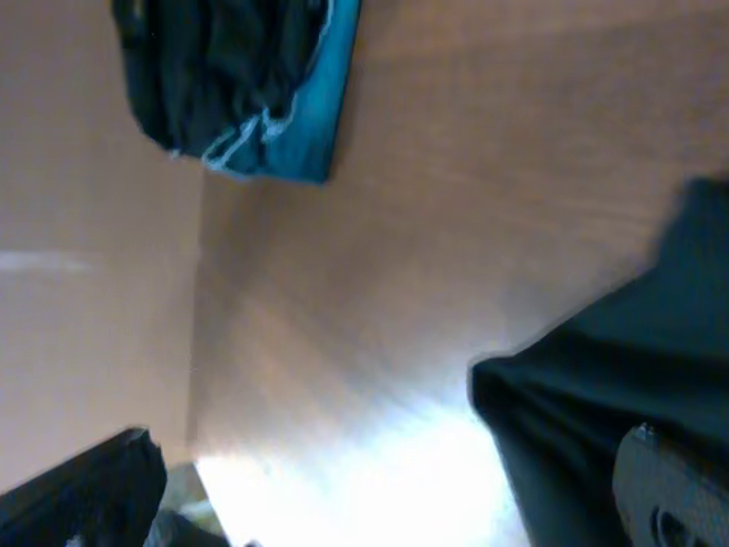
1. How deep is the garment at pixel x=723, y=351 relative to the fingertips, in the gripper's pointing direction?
9 centimetres
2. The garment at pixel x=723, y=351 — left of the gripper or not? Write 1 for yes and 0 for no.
0
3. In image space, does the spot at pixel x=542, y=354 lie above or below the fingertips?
above
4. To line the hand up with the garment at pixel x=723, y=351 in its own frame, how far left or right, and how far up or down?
right by 13 centimetres; down by 4 centimetres
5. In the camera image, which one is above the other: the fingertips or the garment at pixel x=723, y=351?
the garment at pixel x=723, y=351
